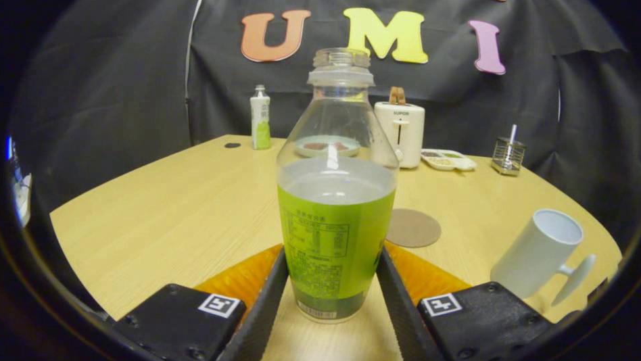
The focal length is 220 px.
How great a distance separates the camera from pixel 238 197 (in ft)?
1.096

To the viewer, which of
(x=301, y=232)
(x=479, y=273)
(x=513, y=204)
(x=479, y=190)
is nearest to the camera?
(x=301, y=232)

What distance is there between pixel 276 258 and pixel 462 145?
86.6 cm

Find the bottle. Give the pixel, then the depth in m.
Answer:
(335, 210), 0.092 m

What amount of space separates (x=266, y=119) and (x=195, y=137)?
0.497 meters

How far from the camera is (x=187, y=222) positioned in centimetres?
25.2

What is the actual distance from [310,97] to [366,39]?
35.4 centimetres

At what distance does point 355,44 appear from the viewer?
0.672m

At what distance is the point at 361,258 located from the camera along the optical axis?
0.352 feet

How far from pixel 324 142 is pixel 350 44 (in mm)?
823

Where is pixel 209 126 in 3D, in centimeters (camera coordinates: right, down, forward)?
(-48.8, -25.8, 83.6)

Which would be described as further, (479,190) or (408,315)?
(479,190)

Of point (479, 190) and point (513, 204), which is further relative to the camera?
point (479, 190)

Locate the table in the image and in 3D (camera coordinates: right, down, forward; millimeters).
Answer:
(180, 210), at (-210, 57, 276)

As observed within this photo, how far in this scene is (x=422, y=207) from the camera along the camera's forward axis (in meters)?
0.327

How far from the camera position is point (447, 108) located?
68.5 centimetres

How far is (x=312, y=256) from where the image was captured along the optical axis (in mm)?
106

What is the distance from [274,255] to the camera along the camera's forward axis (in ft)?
0.435

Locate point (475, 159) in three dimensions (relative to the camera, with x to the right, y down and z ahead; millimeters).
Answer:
(496, -63, 567)
